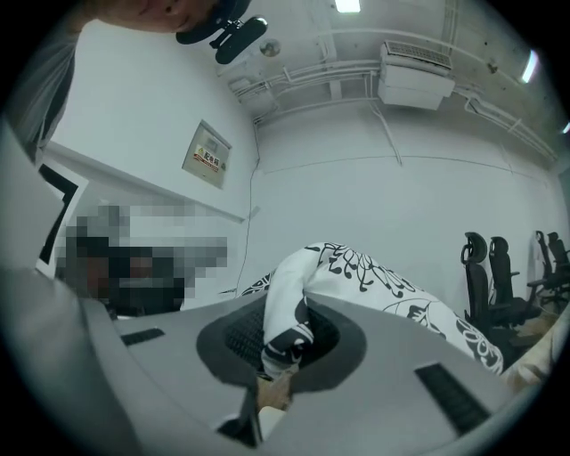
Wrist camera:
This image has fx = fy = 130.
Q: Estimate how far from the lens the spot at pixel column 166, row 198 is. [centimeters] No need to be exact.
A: 84
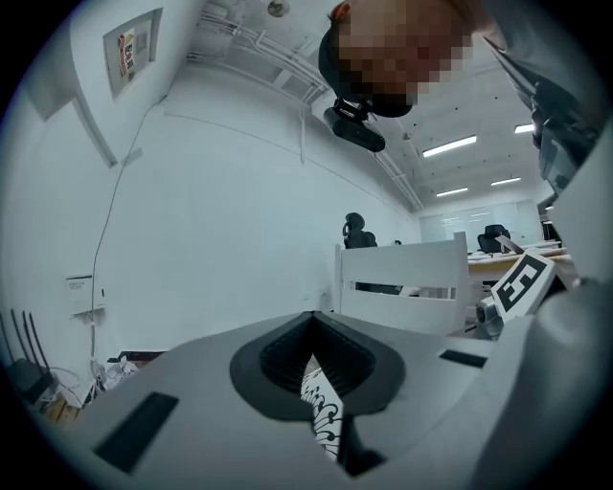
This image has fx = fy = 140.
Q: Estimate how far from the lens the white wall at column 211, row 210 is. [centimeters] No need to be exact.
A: 102
